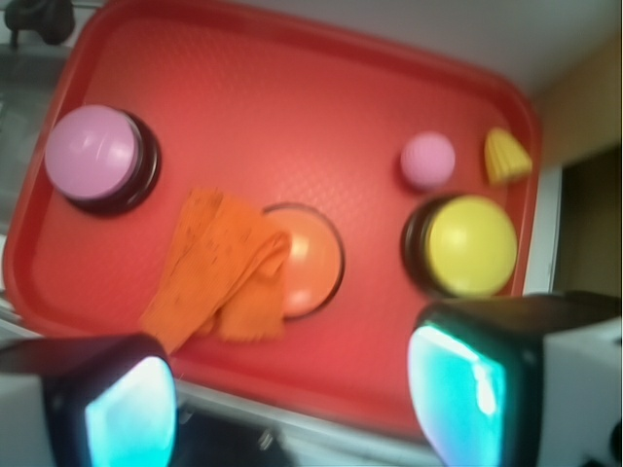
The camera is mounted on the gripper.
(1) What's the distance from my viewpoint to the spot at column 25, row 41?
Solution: 12.1 inches
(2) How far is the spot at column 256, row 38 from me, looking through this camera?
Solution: 11.3 inches
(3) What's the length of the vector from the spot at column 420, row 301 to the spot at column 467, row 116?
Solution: 6.9 inches
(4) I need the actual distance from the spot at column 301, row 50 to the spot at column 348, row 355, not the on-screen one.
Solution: 10.8 inches
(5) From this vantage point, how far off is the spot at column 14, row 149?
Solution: 11.6 inches
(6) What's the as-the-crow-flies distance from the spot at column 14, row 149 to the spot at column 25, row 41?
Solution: 5.0 inches
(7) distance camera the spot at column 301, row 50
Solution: 11.3 inches
